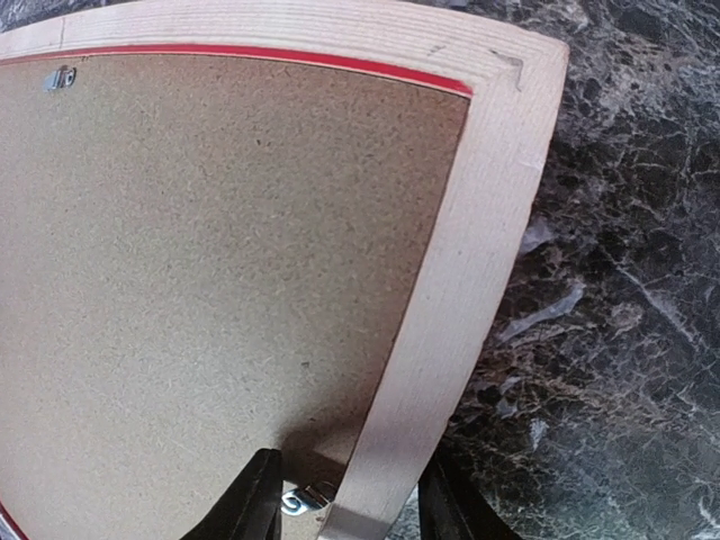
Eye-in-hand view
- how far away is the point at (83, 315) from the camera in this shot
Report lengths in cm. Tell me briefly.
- That's 11 cm.
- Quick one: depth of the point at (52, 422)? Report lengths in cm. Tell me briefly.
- I'd say 13 cm.
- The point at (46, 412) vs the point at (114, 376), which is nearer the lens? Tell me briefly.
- Looks like the point at (114, 376).
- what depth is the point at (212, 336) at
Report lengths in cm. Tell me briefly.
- The camera is 10 cm from the point at (212, 336).
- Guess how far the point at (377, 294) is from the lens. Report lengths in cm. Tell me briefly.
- The point at (377, 294) sits about 9 cm away.
